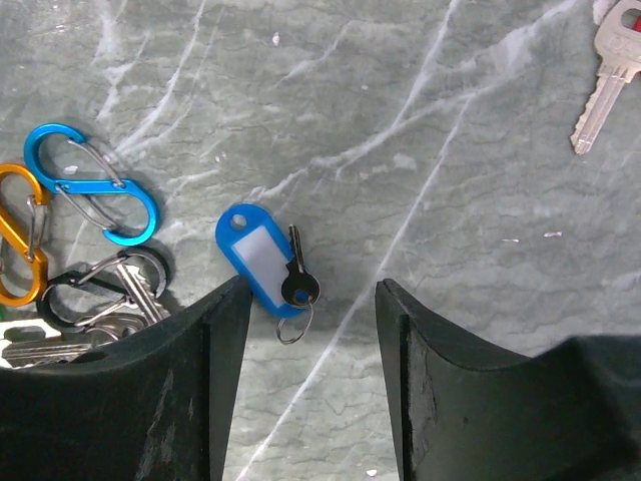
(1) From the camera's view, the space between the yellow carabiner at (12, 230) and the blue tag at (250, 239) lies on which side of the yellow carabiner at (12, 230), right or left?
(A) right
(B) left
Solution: (A)
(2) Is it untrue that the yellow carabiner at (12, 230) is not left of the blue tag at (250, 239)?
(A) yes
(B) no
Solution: (A)
